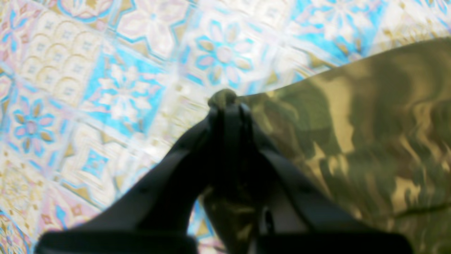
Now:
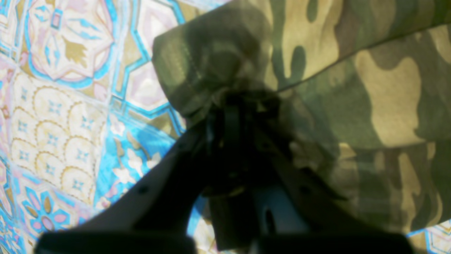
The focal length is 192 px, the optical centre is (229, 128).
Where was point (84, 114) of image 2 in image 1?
out of view
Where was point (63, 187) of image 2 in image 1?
out of view
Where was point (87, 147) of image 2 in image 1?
out of view
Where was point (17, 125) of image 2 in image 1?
out of view
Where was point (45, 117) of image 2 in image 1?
out of view
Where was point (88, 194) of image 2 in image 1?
out of view
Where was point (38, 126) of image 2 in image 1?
out of view
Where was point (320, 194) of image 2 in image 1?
on the gripper
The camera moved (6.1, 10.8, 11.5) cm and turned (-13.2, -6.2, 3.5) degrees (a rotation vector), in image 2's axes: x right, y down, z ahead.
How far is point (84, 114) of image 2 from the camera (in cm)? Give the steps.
Same point in image 1: out of view, so can't triangulate
Estimated depth ≈ 14.0 cm
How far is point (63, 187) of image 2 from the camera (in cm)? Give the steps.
Same point in image 1: out of view, so can't triangulate
Estimated depth ≈ 16.3 cm
